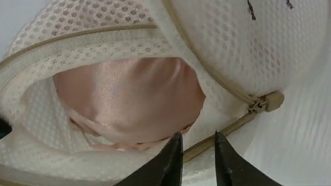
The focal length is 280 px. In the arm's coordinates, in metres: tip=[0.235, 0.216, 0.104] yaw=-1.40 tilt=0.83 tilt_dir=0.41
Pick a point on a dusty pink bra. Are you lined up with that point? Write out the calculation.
Dusty pink bra: pixel (128, 103)
Where the gripper would land if lowered straight down: (200, 137)
Gap right in the image ≈ -0.048 m
Gap up in the image ≈ 0.018 m
Image right, in the arm's axes = (cos(yaw), sin(yaw)) = (cos(-1.40), sin(-1.40)) = (0.170, -0.985)
Image up, in the arm's axes = (-sin(yaw), cos(yaw)) = (0.985, 0.170)
Move = gap right * image right + gap up * image up = -0.048 * (0.170, -0.985) + 0.018 * (0.985, 0.170) = (0.010, 0.050) m
Goal = tip + move = (0.235, 0.216) + (0.010, 0.050) = (0.245, 0.266) m
Distance to move = sqrt(0.010^2 + 0.050^2) = 0.051 m
Lined up (within 0.02 m)? 0.051 >= 0.02, so no
